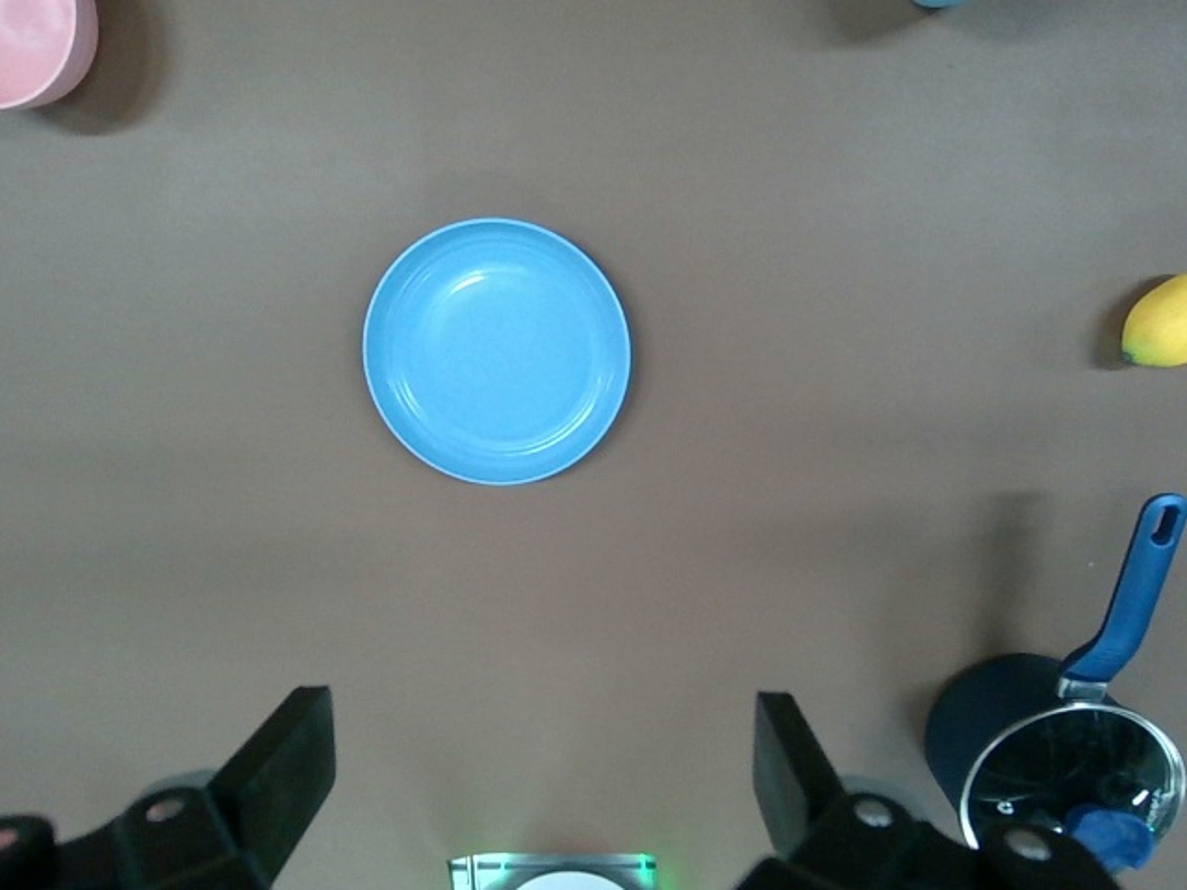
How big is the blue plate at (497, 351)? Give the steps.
Physical span: about 20.2 cm
Edge pixels: (362, 352), (631, 352)
Span in pixels = 631 - 362 = 269 px
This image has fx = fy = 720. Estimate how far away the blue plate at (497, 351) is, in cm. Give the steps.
Depth = focal length * physical span / span in pixels = 720 * 20.2 / 269 = 54.1 cm
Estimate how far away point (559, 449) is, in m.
0.563
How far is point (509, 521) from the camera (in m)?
0.594
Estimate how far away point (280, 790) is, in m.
0.125
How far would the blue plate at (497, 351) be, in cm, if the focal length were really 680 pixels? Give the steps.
Depth = focal length * physical span / span in pixels = 680 * 20.2 / 269 = 51.1 cm
